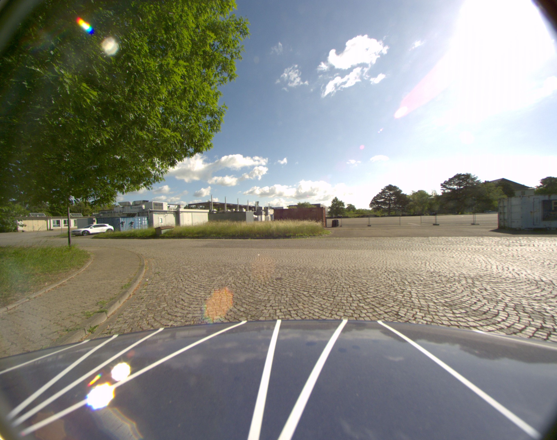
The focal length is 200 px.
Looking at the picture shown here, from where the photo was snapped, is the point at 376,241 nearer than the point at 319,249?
No

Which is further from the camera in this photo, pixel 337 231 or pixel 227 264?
pixel 337 231

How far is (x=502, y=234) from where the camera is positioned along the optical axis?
43.0ft

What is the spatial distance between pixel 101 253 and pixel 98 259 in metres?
2.62

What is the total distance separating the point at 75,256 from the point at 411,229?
24.2m

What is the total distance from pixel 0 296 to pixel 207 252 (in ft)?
21.7

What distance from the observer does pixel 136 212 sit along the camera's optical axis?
130ft

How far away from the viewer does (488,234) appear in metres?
13.6

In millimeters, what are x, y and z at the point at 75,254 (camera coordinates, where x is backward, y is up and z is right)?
(-9268, -1521, -9689)

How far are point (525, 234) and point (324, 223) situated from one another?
14959 millimetres

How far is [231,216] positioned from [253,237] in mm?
10841

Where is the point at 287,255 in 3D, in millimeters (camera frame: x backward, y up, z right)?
(-8445, -1459, 339)

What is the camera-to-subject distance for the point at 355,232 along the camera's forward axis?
1820 centimetres

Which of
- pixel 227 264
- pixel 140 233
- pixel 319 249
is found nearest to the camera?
pixel 227 264

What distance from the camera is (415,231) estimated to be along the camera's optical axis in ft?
54.3

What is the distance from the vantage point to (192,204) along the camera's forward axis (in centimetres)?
6121

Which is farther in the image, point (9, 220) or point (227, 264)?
point (9, 220)

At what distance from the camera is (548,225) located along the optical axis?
13990 millimetres

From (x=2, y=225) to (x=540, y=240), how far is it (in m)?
32.7

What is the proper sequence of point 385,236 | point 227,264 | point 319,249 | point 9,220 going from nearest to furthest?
point 227,264 → point 319,249 → point 385,236 → point 9,220

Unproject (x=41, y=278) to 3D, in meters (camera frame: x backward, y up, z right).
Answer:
(-5.45, -1.55, -6.63)

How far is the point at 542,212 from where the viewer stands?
14.0 m

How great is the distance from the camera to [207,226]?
64.5 feet
